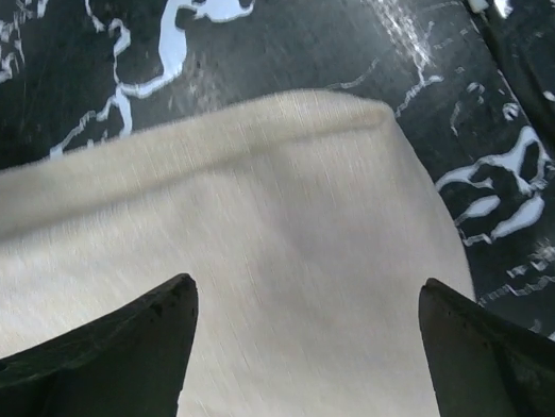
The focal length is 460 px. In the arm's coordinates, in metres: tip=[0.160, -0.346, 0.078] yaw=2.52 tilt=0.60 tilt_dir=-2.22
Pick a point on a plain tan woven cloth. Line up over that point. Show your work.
Plain tan woven cloth: at (270, 198)
Spot straight below the gripper: (305, 231)
Offset right in the image ≈ -0.016 m
Offset up in the image ≈ 0.016 m
Image right, in the arm's axes = (cos(yaw), sin(yaw)) = (cos(2.52), sin(2.52)) = (-0.813, 0.582)
Image up, in the arm's axes = (-sin(yaw), cos(yaw)) = (-0.582, -0.813)
Move = offset right × image right + offset up × image up = -0.016 × (-0.813, 0.582) + 0.016 × (-0.582, -0.813) = (0.004, -0.022) m
New position = tip + move = (0.160, -0.346) + (0.004, -0.022) = (0.164, -0.368) m
Length of the move = √(0.004² + (-0.022)²) = 0.022 m
Lined up already (within 0.02 m)? 0.022 ≥ 0.02, so no
